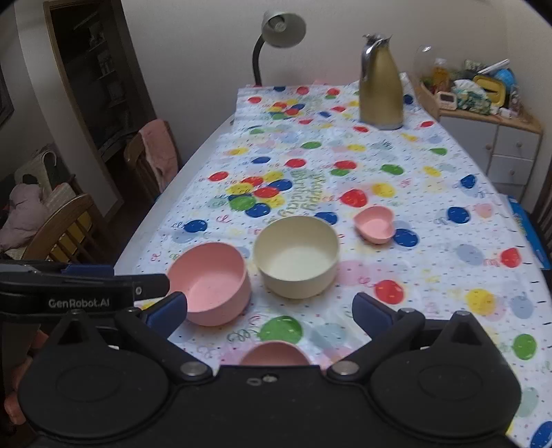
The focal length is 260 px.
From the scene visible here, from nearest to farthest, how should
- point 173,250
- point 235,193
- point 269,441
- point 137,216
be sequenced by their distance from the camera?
1. point 269,441
2. point 173,250
3. point 235,193
4. point 137,216

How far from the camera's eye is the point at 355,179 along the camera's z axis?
1.565 feet

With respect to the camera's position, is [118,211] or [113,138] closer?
[118,211]

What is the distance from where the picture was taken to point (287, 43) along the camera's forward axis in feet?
2.09

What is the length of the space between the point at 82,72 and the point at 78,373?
3.59 metres

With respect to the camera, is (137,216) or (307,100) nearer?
(307,100)

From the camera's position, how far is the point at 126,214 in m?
1.96

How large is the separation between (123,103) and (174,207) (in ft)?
9.73

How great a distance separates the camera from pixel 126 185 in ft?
7.76

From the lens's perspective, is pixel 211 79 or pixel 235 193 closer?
pixel 235 193

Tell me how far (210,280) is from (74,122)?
2.11m

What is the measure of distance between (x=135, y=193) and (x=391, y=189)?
2315 mm

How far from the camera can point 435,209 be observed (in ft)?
1.28

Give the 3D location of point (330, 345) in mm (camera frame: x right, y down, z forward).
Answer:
(68, 127, 268)

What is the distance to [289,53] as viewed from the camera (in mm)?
894

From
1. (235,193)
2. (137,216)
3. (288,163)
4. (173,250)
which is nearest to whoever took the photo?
(173,250)

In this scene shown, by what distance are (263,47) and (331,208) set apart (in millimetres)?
898

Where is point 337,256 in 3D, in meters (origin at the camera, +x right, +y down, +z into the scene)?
(0.077, 0.026, 0.292)

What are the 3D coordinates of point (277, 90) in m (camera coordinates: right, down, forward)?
(0.026, -0.542, 0.863)

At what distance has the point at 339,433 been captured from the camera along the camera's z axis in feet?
0.12

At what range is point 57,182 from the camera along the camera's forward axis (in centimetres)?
138.3

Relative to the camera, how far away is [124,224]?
6.104ft

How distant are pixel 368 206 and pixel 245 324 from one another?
28.4cm
